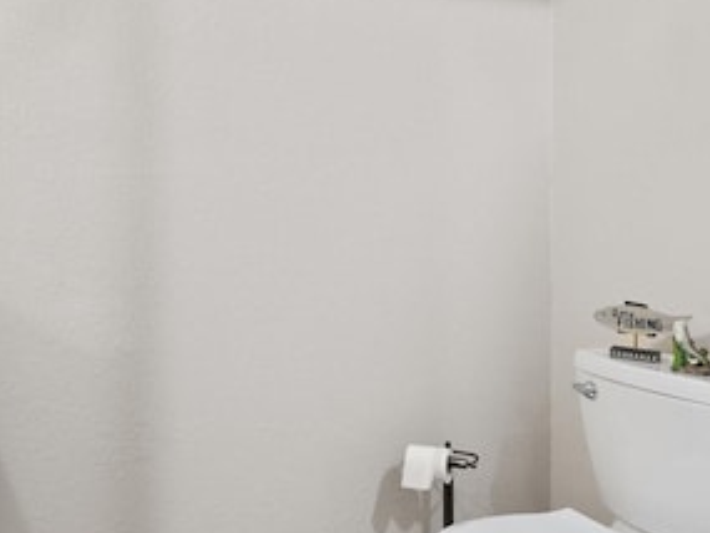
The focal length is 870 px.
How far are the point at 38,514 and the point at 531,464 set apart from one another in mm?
1348

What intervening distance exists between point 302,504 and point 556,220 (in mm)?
1039

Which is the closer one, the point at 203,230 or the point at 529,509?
the point at 203,230

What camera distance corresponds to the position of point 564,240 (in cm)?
250

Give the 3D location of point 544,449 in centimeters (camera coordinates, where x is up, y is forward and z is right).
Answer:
(-50, 258, 50)

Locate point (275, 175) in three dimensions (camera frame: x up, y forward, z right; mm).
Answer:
(225, 2111, -200)

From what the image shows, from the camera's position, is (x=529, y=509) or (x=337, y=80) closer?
(x=337, y=80)

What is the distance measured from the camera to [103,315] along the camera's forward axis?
1922mm

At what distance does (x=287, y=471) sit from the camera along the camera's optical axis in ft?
7.16

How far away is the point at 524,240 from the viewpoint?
2.50 metres

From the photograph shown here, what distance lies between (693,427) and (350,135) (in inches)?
38.7

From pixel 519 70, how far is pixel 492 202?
0.37 metres

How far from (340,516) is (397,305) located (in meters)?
0.55

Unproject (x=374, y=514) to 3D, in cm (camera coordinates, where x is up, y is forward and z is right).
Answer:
(-62, 231, 4)

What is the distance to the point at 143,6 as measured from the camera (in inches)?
75.0

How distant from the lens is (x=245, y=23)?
2.04m

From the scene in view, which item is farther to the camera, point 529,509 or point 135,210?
point 529,509

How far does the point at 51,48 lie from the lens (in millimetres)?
1809

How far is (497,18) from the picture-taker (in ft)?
7.88

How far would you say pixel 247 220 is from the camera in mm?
2084

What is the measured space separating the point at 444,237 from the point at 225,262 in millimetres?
626
